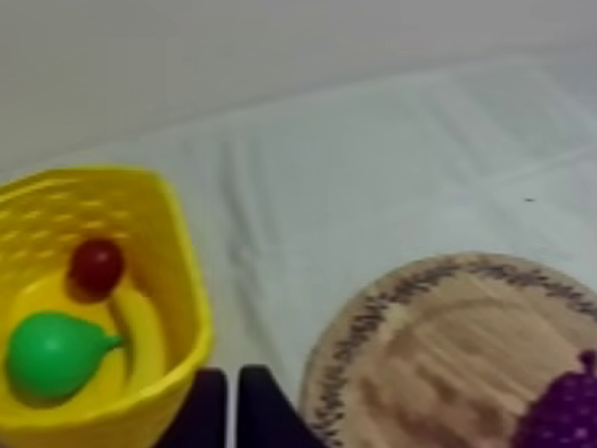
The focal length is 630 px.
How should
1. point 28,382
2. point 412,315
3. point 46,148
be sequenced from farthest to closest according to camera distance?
point 46,148, point 412,315, point 28,382

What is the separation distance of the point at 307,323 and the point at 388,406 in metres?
0.105

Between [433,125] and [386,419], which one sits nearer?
[386,419]

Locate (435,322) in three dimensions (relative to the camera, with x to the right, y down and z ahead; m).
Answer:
(0.118, 0.083, 0.526)

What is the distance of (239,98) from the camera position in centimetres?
71.3

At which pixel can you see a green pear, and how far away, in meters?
[55,354], 0.425 meters

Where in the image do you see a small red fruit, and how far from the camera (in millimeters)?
(98, 263), 509 millimeters

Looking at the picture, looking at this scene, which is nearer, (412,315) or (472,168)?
(412,315)

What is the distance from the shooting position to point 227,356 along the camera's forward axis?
1.675 ft

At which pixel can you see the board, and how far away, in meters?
[437, 374], 0.492 meters

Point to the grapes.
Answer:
(565, 434)

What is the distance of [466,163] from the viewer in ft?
2.209

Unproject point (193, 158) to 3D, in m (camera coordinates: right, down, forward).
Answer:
(-0.115, -0.073, 0.686)

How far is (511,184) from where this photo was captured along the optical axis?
648mm

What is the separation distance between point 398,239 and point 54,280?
0.322m

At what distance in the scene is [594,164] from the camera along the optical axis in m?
0.661

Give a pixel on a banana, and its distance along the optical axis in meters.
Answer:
[145, 323], 0.493 meters

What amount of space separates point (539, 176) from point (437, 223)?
14.5 centimetres

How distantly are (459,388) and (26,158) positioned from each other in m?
0.511

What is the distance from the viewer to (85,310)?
0.510 m

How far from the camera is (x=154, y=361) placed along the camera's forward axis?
46.7 centimetres

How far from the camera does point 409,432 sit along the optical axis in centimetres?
45.7

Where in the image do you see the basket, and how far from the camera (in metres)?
(80,430), 0.366 metres
